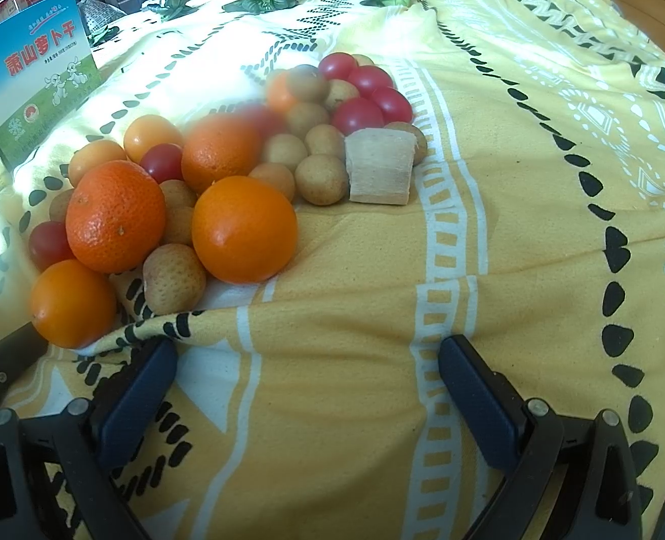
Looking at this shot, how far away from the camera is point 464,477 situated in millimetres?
68

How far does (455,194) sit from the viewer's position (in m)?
0.12

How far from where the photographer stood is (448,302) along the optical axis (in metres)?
0.10

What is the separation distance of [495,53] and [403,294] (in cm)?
31.5

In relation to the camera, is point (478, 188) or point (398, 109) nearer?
point (478, 188)

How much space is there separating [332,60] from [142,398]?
0.21m

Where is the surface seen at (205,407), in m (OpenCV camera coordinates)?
(-0.036, 0.040, 0.078)

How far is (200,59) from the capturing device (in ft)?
0.78

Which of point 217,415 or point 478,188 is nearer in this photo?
point 217,415

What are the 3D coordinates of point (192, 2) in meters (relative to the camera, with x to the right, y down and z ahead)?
(-0.373, -0.753, 0.561)

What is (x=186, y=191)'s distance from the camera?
122mm

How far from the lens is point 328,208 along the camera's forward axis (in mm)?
127

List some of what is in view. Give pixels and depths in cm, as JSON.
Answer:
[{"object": "oranges", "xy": [243, 227], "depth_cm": 8.9}]

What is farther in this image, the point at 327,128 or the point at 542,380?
the point at 327,128

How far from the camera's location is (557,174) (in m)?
0.12

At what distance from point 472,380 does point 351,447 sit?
0.126 ft

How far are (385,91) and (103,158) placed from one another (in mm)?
163

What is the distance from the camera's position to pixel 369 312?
0.10 metres
